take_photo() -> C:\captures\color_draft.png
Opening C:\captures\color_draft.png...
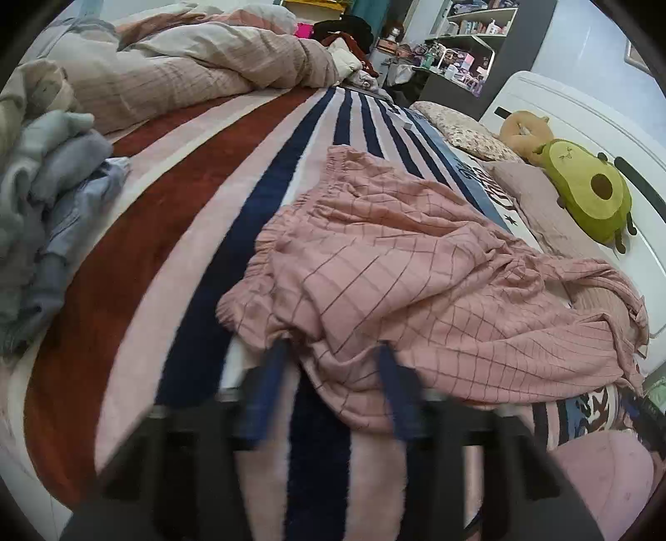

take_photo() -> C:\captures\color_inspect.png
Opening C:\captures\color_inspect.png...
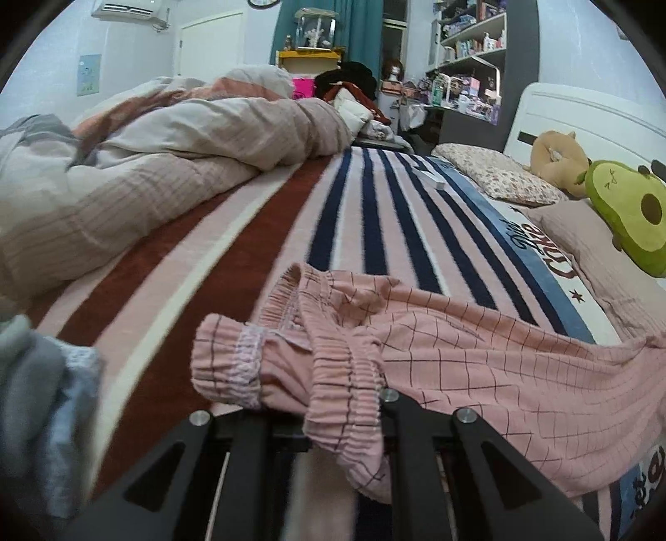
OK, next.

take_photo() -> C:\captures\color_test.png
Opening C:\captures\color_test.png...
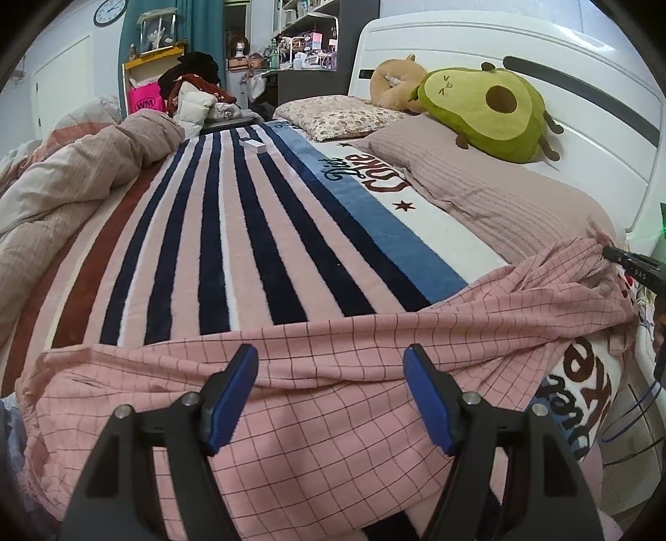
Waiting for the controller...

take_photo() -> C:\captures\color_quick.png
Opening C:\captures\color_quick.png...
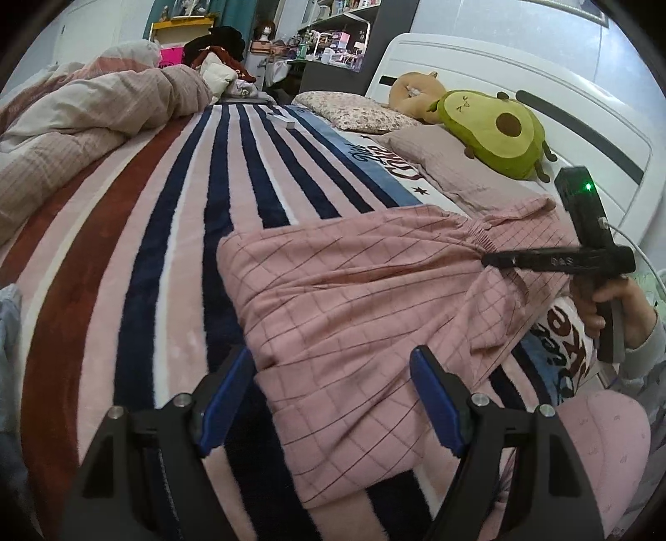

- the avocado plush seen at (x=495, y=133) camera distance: 52.8 cm.
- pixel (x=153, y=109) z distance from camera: 42.7 cm.
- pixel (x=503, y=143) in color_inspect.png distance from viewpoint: 103.3 cm.
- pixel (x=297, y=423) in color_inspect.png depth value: 7.1 cm.
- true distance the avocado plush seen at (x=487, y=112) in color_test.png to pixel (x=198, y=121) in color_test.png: 168.8 cm.
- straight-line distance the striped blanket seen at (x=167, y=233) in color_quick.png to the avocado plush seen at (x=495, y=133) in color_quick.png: 80.3 cm.
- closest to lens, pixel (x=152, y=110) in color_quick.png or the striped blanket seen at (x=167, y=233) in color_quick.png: The striped blanket seen at (x=167, y=233) in color_quick.png.
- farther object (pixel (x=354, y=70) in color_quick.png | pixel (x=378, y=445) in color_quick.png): Pixel (x=354, y=70) in color_quick.png.
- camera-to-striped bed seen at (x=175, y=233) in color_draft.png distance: 17.2 cm.
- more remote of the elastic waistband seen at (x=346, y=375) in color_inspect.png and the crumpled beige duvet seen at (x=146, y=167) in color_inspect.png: The crumpled beige duvet.
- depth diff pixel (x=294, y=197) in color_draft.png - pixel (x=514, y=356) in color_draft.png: 9.8 cm.
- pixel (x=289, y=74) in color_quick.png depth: 124.2 cm.
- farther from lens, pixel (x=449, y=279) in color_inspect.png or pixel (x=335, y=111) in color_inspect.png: Pixel (x=335, y=111) in color_inspect.png.
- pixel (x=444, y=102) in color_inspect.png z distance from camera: 116.7 cm.
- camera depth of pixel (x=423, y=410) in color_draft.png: 7.2 cm.
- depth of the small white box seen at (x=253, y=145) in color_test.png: 66.1 cm.
